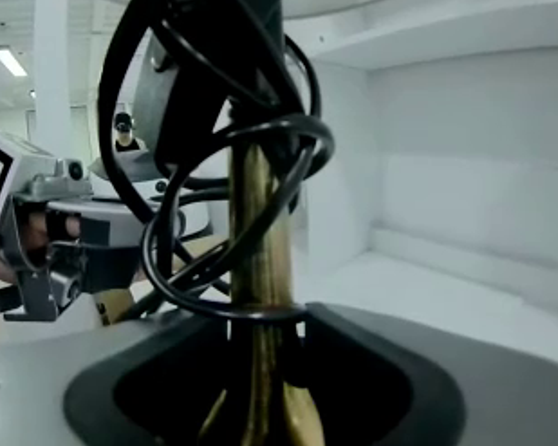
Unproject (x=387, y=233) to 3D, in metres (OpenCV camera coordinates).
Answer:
(0.285, 0.034, 0.708)

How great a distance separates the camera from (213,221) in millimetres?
1388

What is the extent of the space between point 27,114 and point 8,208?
16.684ft

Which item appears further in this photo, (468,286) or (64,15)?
(64,15)

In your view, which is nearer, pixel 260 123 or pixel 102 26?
pixel 260 123

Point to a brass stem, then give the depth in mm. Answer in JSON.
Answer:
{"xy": [266, 268], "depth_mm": 103}

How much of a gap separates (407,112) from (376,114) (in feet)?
0.280

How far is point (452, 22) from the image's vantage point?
0.281 meters

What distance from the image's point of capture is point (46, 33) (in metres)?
1.126

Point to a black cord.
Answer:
[194,127]

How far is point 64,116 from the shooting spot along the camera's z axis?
54.10 inches

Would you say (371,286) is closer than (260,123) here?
No

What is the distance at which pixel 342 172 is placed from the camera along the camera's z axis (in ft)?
2.017

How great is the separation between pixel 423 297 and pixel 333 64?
532 mm

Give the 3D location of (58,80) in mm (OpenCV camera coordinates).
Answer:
(-1427, -867, 1282)

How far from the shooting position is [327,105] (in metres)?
0.541

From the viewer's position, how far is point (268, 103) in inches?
3.49

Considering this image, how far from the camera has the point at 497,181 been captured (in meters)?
0.479

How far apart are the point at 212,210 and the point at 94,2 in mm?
2223
